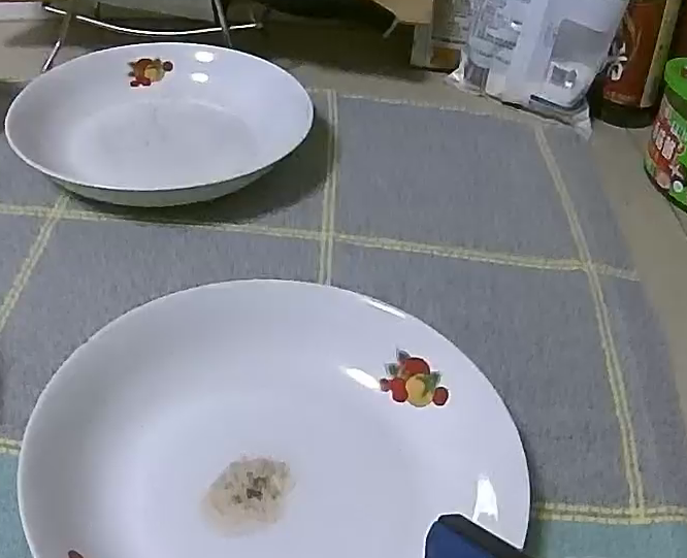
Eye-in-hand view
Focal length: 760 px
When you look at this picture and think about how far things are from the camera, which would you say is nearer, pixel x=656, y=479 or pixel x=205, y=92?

pixel x=656, y=479

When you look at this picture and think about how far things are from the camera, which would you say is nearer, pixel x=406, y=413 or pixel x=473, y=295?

pixel x=406, y=413

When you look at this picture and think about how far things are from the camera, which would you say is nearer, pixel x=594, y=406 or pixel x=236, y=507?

pixel x=236, y=507

